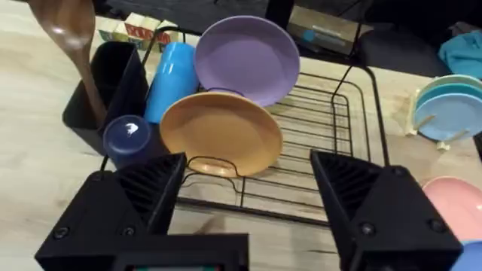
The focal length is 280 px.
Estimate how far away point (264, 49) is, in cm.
45.2
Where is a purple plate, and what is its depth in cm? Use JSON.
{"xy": [244, 56], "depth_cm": 46.5}
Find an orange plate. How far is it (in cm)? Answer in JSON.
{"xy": [220, 134], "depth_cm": 41.1}
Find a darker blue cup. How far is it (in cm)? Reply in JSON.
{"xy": [128, 135], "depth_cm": 30.5}
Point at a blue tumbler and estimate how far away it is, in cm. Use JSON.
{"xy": [172, 75], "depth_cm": 44.5}
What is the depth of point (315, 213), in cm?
45.9
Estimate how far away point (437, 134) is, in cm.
54.9
